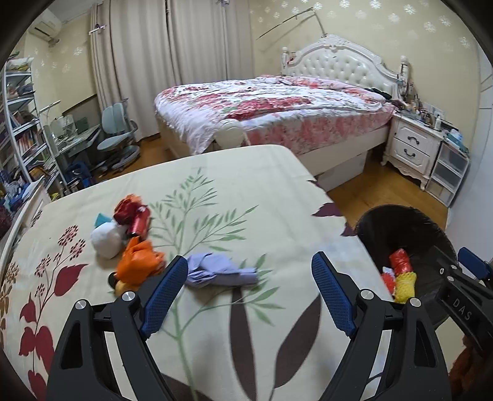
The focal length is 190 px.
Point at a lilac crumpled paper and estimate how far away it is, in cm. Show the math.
Location: (215, 272)
Edges: (221, 252), (222, 286)
Apparent size = sqrt((222 - 221)^2 + (286 - 252)^2) = 34 px
True size: about 3.1 cm
Distance = focal length * true size / apparent size = 190 * 3.1 / 34 = 17.3 cm
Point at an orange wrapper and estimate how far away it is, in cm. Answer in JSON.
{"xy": [138, 265], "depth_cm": 13.9}
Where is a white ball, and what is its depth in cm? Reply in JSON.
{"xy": [106, 239], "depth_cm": 17.4}
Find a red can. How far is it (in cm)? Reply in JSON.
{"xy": [138, 221], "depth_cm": 21.3}
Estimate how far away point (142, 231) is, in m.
0.209
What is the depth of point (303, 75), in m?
2.154
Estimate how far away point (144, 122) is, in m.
2.302
